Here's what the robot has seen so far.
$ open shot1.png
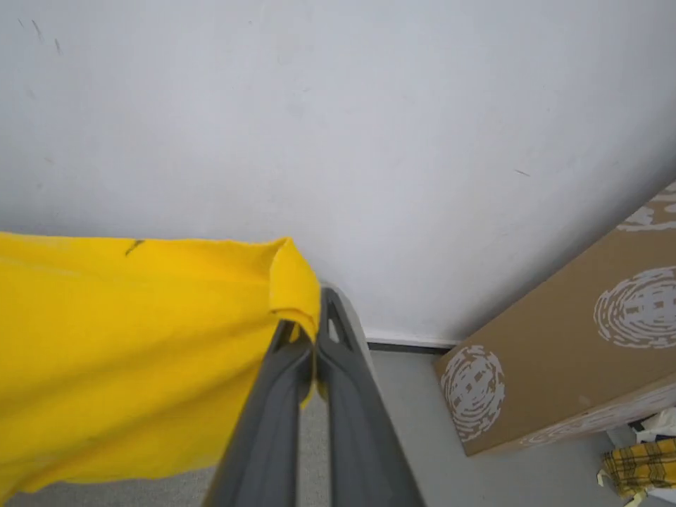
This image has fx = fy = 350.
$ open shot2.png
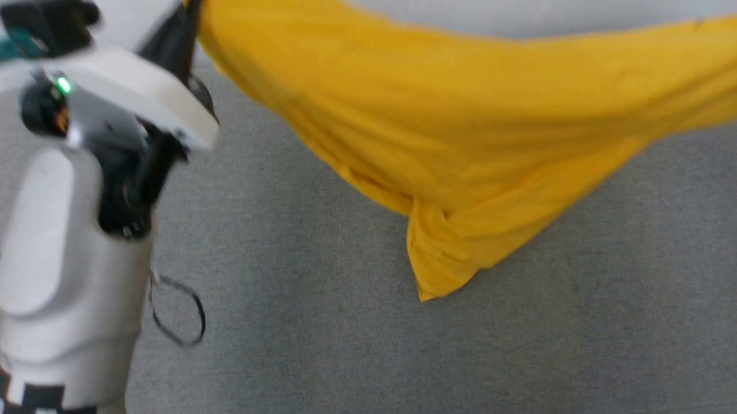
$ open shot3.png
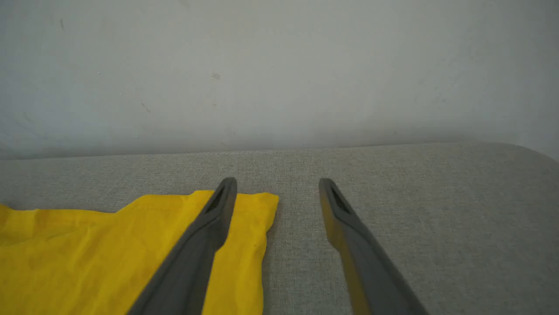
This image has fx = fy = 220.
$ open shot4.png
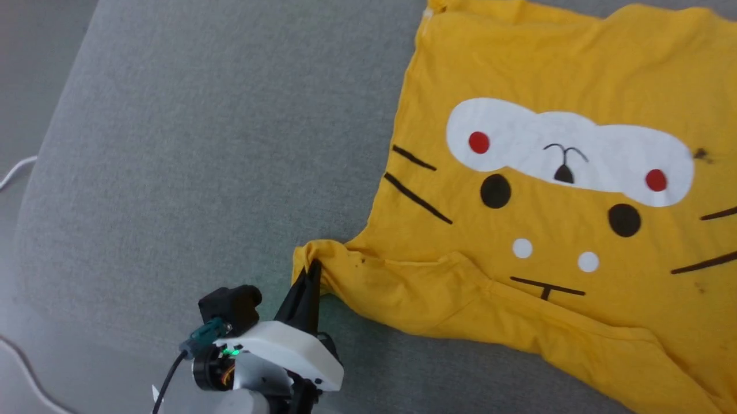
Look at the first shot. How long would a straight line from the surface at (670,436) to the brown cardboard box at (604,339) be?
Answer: ~0.641 m
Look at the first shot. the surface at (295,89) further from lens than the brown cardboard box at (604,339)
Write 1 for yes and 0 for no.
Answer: 0
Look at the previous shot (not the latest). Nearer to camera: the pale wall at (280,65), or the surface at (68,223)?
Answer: the surface at (68,223)
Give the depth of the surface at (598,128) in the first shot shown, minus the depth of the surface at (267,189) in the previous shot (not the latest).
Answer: 0.335 m
